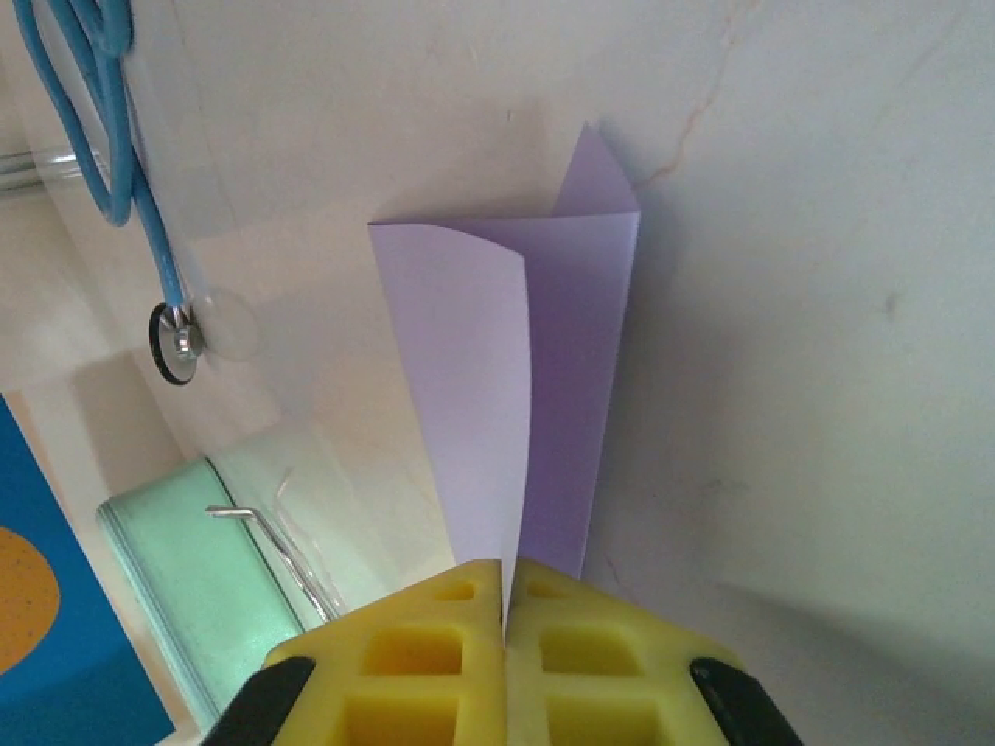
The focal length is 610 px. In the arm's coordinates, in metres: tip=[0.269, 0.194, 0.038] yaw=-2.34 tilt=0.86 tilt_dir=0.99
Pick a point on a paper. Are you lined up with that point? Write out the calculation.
Paper: at (506, 306)
Where the gripper would land if lowered straight down: (620, 504)
Offset right in the image: about -0.020 m
Offset up in the image: about 0.035 m
Image right, in the arm's axes = (cos(yaw), sin(yaw)) = (cos(-2.34), sin(-2.34)) = (-0.696, -0.718)
Image up, in the arm's axes = (-sin(yaw), cos(yaw)) = (0.718, -0.696)
Move = offset right * image right + offset up * image up = -0.020 * (-0.696, -0.718) + 0.035 * (0.718, -0.696) = (0.039, -0.010) m
New position = tip + move = (0.269, 0.194) + (0.039, -0.010) = (0.308, 0.184) m
Length of the move = sqrt(0.039^2 + (-0.010)^2) = 0.040 m
Lined up (within 0.02 m)? 0.040 >= 0.02, so no
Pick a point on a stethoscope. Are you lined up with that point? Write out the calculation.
Stethoscope: at (95, 27)
Where the gripper would land if lowered straight down: (620, 504)
Offset right in the image: about -0.264 m
Offset up in the image: about 0.058 m
Image right, in the arm's axes = (cos(yaw), sin(yaw)) = (cos(-2.34), sin(-2.34)) = (-0.696, -0.718)
Image up, in the arm's axes = (-sin(yaw), cos(yaw)) = (0.718, -0.696)
Move = offset right * image right + offset up * image up = -0.264 * (-0.696, -0.718) + 0.058 * (0.718, -0.696) = (0.225, 0.149) m
New position = tip + move = (0.269, 0.194) + (0.225, 0.149) = (0.494, 0.343) m
Length of the move = sqrt(0.225^2 + 0.149^2) = 0.270 m
Lined up (within 0.02 m)? 0.270 >= 0.02, so no
